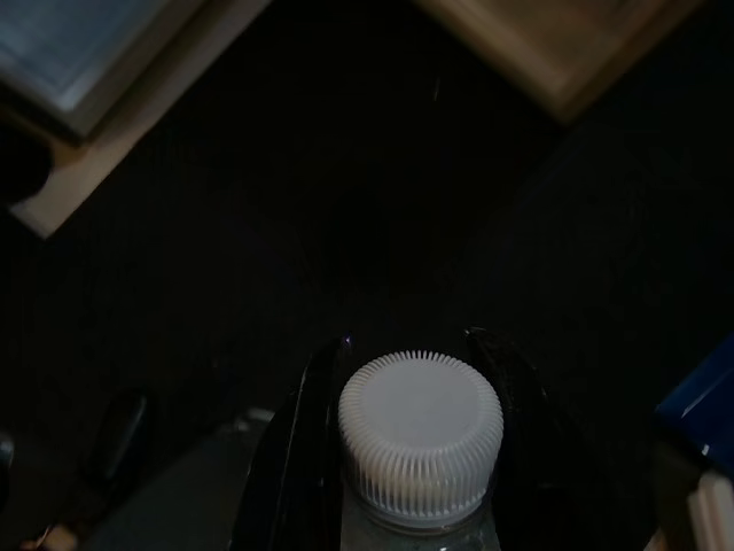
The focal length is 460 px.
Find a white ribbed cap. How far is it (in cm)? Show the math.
Position in the image: (419, 412)
Opposite edges: (414, 351), (430, 527)
Apparent size = sqrt((430 - 414)^2 + (527 - 351)^2) = 177 px
Actual size ≈ 2.9 cm
Depth = focal length * actual size / apparent size = 460 * 2.9 / 177 = 7.5 cm
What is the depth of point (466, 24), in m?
0.599
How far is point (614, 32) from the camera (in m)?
0.525
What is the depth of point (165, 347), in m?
0.661
